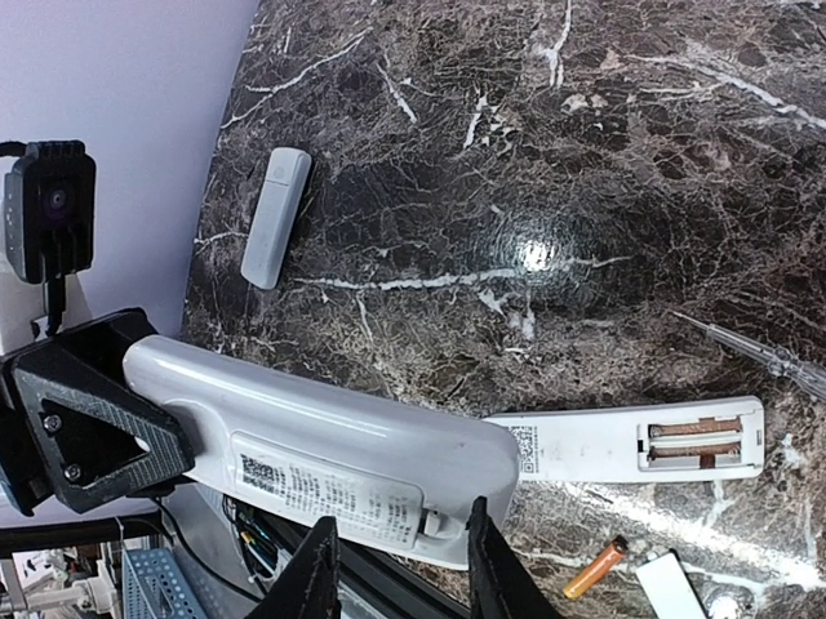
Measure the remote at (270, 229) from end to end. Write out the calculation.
True size ≈ 13.3 cm
Edge pixels: (254, 285), (294, 149)
Apparent size = √((294 - 254)² + (285 - 149)²) = 142 px
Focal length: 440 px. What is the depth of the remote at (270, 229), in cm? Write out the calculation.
Distance = focal length · true size / apparent size = 440 · 13.3 / 142 = 41.2 cm
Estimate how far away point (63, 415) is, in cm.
12.6
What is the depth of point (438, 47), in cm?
29.9
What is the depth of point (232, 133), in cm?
51.2
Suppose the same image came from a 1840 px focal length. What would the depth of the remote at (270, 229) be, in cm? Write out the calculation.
Distance = focal length · true size / apparent size = 1840 · 13.3 / 142 = 172.3 cm
